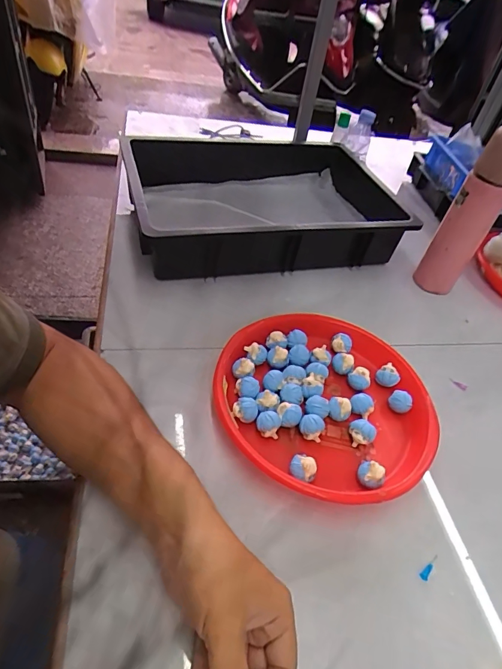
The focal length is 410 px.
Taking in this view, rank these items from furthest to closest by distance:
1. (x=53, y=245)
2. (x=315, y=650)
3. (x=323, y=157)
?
(x=53, y=245)
(x=323, y=157)
(x=315, y=650)

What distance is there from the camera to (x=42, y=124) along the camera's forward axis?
233.3 cm

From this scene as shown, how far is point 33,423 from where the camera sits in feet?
1.294

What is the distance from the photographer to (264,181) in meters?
0.857

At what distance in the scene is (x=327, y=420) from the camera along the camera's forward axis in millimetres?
480

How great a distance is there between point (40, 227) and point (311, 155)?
56.33 inches

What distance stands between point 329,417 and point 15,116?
181.1 cm

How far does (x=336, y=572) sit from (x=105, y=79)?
9.073ft

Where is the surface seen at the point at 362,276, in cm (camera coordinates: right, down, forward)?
(19.3, -10.1, 71.2)

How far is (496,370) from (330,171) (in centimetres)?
48.7

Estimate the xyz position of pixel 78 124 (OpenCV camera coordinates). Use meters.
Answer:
(-0.988, -1.204, 2.369)

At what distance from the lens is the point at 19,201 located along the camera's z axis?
187.3 cm

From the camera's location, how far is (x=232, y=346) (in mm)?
505

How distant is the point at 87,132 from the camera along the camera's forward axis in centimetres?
239.3

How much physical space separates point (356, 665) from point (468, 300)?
1.843ft

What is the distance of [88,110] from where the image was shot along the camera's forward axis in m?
2.383

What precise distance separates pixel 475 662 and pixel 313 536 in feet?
0.509

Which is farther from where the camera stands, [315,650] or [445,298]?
[445,298]

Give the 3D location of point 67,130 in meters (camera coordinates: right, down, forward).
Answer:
(-1.045, -1.165, 2.352)

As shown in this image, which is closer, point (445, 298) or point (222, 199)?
point (445, 298)

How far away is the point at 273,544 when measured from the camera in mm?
387

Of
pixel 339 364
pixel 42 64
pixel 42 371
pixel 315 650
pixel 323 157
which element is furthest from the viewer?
pixel 42 64

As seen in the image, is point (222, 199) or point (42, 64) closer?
point (222, 199)
